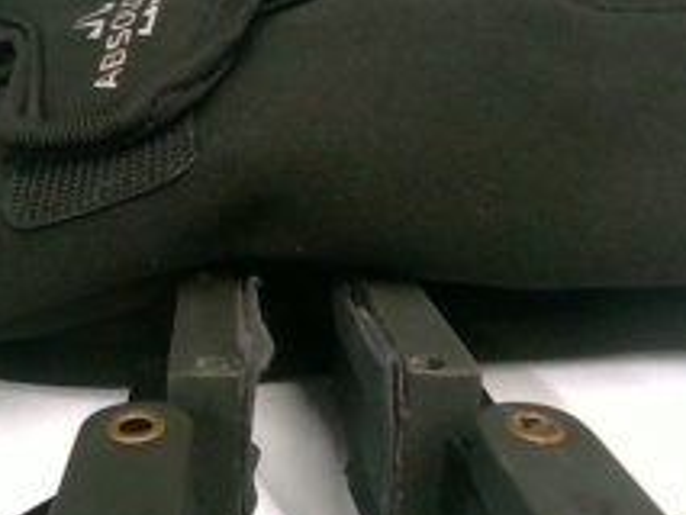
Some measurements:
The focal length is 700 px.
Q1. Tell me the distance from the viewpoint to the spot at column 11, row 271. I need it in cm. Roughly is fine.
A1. Roughly 8 cm.

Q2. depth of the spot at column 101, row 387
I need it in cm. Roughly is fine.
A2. Roughly 10 cm.

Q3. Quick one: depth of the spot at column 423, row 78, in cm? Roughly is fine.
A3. Roughly 9 cm.

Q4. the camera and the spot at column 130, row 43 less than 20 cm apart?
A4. Yes.

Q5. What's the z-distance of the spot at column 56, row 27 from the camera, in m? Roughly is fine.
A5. Roughly 0.10 m.

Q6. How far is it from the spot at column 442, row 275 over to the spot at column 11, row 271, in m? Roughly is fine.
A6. Roughly 0.05 m.

